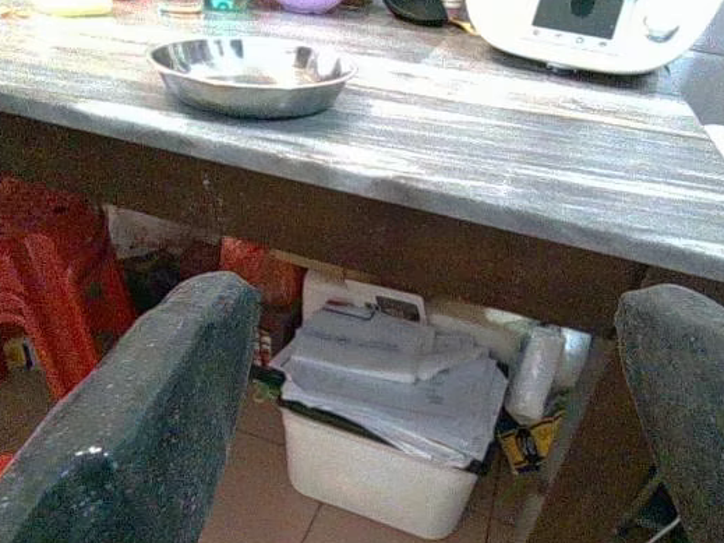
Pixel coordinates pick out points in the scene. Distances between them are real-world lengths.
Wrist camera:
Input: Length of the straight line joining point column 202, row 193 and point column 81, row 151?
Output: 11.0 cm.
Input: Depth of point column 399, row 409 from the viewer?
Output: 81.1 cm.
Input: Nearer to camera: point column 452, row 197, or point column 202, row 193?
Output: Point column 452, row 197.
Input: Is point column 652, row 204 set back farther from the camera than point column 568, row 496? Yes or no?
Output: No.
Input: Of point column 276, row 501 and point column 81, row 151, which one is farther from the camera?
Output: Point column 276, row 501.
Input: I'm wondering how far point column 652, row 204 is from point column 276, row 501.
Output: 81.0 cm.
